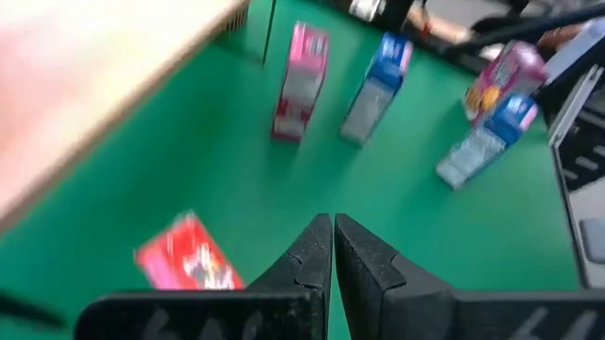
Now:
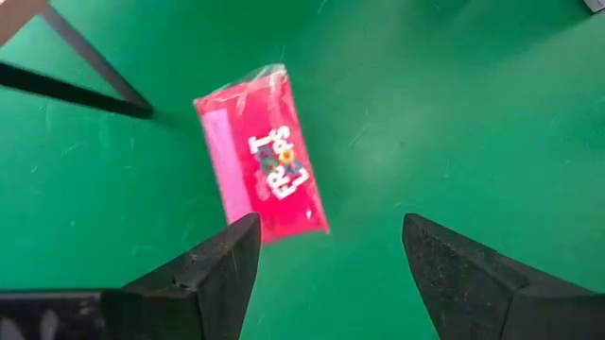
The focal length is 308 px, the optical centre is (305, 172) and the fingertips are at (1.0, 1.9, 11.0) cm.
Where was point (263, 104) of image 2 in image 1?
[185, 237]
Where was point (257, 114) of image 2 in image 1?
[183, 244]
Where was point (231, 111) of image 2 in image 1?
[164, 249]
